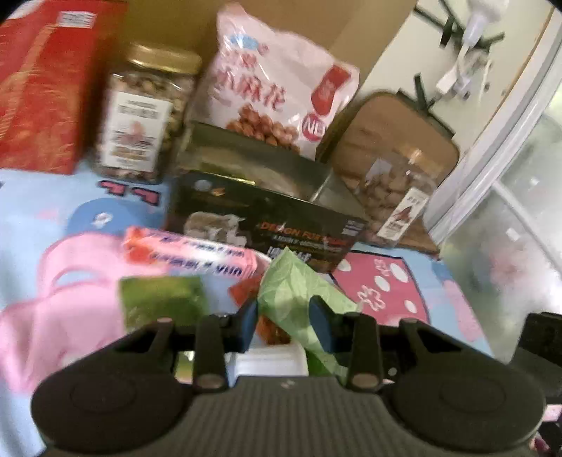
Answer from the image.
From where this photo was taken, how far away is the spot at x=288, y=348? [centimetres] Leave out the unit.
16.5

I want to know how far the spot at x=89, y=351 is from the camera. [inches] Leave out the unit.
4.8

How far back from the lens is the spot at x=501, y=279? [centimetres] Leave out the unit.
48.8

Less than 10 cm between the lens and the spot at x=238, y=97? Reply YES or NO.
NO

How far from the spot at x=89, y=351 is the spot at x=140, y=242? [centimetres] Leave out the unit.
9.4

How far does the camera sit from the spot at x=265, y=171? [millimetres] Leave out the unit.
326

